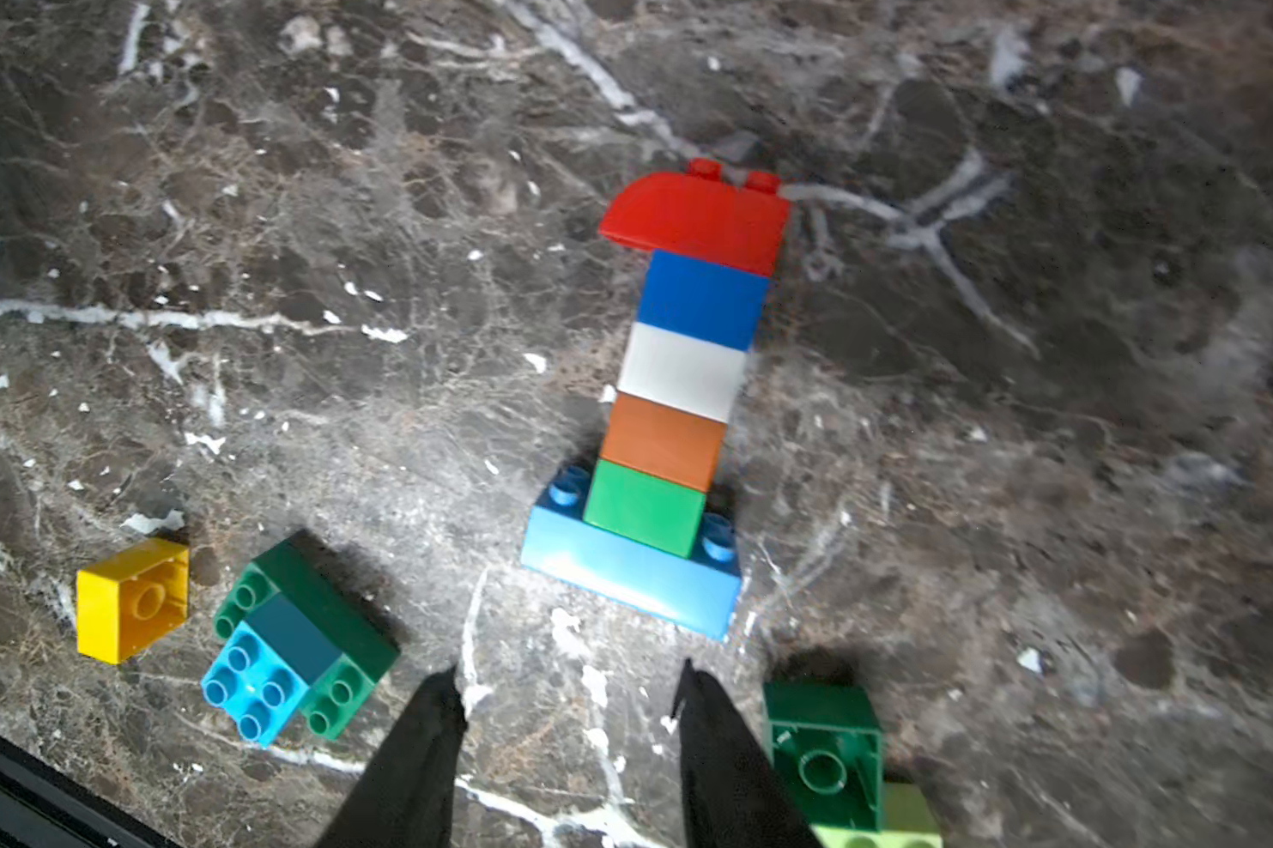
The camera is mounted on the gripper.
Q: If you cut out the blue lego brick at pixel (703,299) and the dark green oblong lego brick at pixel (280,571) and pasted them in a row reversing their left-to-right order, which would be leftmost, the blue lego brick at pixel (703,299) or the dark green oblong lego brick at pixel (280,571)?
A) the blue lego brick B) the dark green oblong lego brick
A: A
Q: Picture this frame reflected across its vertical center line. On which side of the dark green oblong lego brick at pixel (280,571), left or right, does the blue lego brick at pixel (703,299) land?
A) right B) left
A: B
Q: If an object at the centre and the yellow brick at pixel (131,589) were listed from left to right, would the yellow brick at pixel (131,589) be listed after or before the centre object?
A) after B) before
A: B
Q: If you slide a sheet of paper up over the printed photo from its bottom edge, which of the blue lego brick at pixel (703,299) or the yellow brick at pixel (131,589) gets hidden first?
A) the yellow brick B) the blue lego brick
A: A
